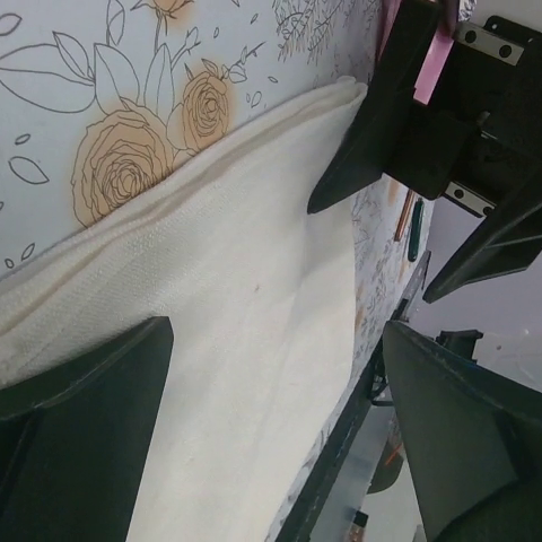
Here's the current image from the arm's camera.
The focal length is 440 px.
Prompt: Sideways distance, fingertips to the cloth near (x=260, y=311)? [centimetres] Return JSON. Use signs: + is right.
Response: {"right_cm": -0.8}

Prompt: I need the approach-axis distance from the fingertips to the cloth near (x=260, y=311). [centimetres] Return JSON.
Response: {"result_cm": 4.4}

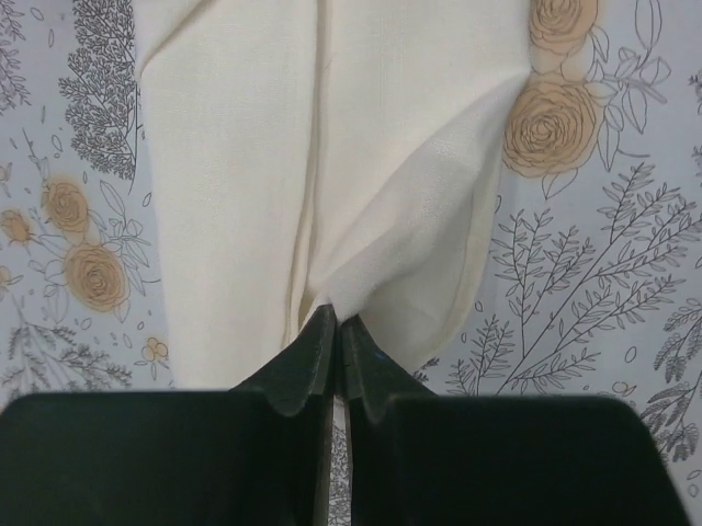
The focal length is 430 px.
Prompt: Sideways distance, fingertips to the cloth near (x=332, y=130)? [centimetres] Return JSON. Count right as positive.
Response: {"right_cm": -0.3}

Prompt: I need the approach-axis distance from the fingertips to the cloth. [centimetres] Return JSON.
Response: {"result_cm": 8.1}

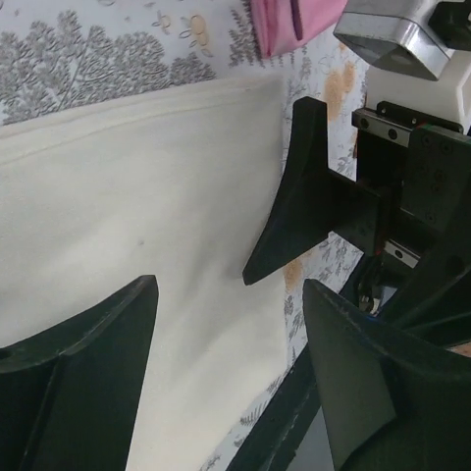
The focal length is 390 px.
Prompt: Sideways distance, fingertips to the cloth near (x=59, y=206)? [centimetres] Return JSON. Use signs: + is right.
Response: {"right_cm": -7.4}

Prompt: I need the approach-axis distance from the fingertips to the cloth near (x=59, y=206). [centimetres] Return JSON.
Response: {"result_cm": 3.5}

